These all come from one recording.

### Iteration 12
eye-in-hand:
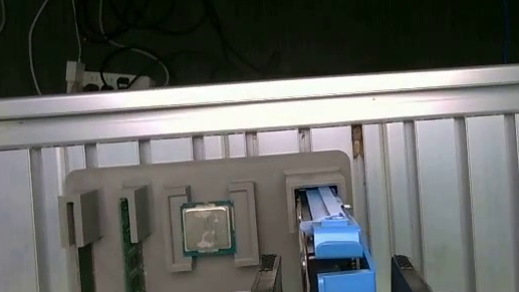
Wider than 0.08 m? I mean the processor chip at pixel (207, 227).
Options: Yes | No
No

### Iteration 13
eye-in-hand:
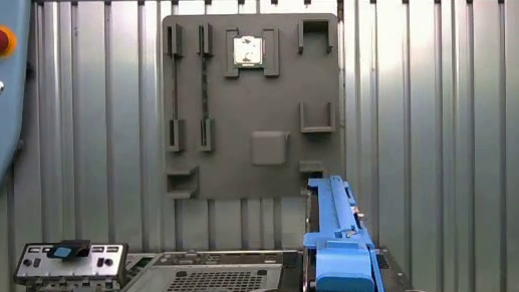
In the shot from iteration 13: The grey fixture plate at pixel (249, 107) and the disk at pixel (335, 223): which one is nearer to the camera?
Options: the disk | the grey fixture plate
the disk
